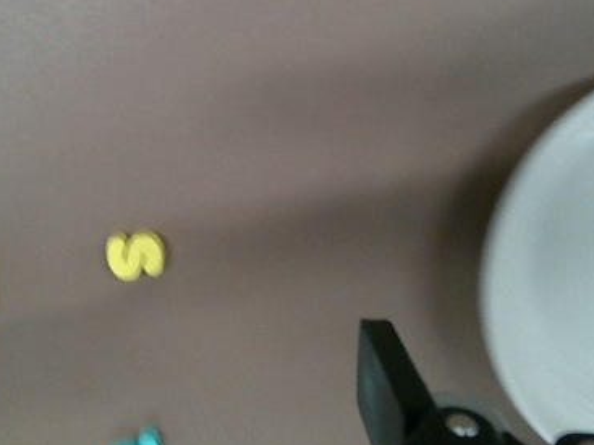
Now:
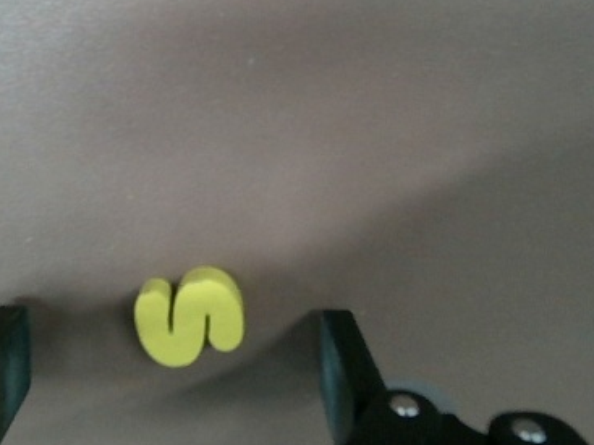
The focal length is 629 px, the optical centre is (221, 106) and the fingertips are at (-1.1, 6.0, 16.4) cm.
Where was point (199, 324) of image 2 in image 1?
[140, 261]
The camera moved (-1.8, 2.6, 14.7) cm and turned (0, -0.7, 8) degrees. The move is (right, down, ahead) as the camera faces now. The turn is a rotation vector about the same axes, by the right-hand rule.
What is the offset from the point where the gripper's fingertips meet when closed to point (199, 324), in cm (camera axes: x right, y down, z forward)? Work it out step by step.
Match in image 1: (140, 261)
Lens distortion: small
Without the rotation = (140, 261) rotated by (0, 0.7, -8) degrees = (170, 270)
Disparity in y = 270 - 324 = -54 px
Pixels from centre = 270 - 106 = 164 px
Depth = (focal length * move down - pixels from centre * move ahead) / disparity = (629 * 2.6 - 164 * 14.7) / (-54) = (1635.4 - 2410.8) / (-54) = -775.4 / (-54) = 14.4 cm
Right of the camera = (x - centre x) * depth / focal length = (199 - 221) * 14.4 / 629 = -0.5 cm
Down from the camera = (y - centre y) * depth / focal length = (324 - 106) * 14.4 / 629 = 5.0 cm
From the fingertips = (right, down, depth) - fingertips = (-0.5, 5.0, 14.4) - (-1.1, 6.0, 16.4) = (0.6, -1.0, -2.0) cm
Would the fingertips close on that exact spot? maybe
